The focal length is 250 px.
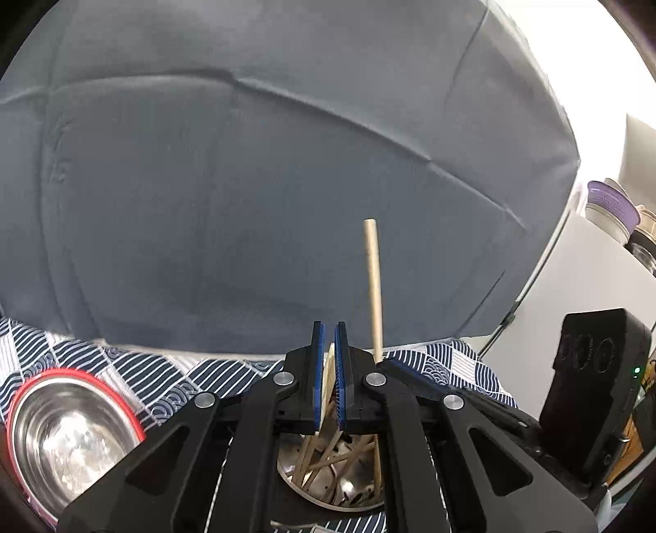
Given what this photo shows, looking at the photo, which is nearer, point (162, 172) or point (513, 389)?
point (162, 172)

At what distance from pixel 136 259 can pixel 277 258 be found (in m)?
0.15

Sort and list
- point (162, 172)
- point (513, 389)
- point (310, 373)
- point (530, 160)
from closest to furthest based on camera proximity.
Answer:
point (310, 373)
point (162, 172)
point (530, 160)
point (513, 389)

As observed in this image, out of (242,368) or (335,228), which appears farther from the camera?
(242,368)

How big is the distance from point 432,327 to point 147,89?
55.3 centimetres

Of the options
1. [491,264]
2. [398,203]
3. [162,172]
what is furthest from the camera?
[491,264]

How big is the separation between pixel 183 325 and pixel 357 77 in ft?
1.04

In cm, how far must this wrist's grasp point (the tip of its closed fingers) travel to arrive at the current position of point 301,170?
14.3

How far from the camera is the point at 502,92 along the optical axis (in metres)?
0.22

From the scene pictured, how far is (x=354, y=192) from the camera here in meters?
0.24

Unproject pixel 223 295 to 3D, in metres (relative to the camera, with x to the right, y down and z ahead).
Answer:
(-0.110, 0.030, 0.255)

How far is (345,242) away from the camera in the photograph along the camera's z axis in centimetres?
26.9

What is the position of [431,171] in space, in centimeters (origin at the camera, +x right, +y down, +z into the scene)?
(11.7, -10.8, 25.1)

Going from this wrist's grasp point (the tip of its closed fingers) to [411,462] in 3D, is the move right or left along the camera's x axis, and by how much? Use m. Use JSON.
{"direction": "right", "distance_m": 0.020}

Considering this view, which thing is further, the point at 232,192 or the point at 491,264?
the point at 491,264

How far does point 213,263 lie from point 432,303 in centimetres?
34.9

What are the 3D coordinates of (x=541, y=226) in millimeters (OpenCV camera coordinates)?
(511, -97, 431)

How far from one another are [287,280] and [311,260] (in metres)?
0.04

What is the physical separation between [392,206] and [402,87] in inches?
5.06

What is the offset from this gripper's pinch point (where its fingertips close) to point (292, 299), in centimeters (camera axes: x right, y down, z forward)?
(-3.9, 0.2, 16.0)

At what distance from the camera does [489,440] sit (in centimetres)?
4.6

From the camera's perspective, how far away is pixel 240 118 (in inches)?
6.47

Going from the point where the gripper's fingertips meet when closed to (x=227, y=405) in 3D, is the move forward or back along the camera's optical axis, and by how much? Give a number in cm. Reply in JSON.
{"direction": "back", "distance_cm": 6.2}

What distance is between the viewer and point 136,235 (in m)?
0.18

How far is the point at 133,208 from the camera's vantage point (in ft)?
0.55

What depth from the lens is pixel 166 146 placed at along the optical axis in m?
0.15

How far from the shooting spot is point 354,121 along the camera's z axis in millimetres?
195
